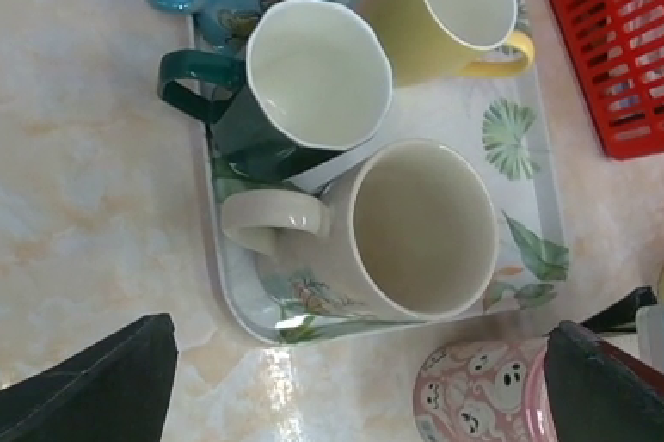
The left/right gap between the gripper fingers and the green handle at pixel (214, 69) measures 2.8 inches left.
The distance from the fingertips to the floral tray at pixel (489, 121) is 17.5 inches.
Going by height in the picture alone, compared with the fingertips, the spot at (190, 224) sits higher.
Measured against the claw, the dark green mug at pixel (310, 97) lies left.
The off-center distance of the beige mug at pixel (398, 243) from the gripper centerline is 1.0 inches right.
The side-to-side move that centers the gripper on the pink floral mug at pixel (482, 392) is 3.1 inches right.
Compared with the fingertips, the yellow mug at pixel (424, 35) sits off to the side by 1.6 inches right.
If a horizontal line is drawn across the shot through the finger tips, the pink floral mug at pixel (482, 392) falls below it.
